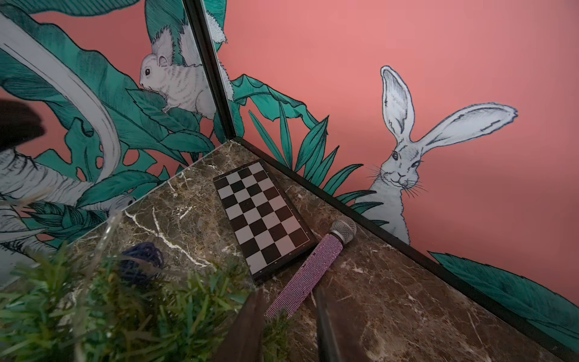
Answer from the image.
How much left-right adjustment before the fingers are lined up with the purple microphone?
Should be 65mm right.
How much left-right adjustment before the fingers are lined up with the checkerboard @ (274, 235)?
Should be 28mm left.
Would a 300mm advance of the TCP along its approach vector fall short of the purple microphone? (yes/no)
No
How far past the fingertips, in the pointing direction, is the checkerboard?
I'd say 272mm.
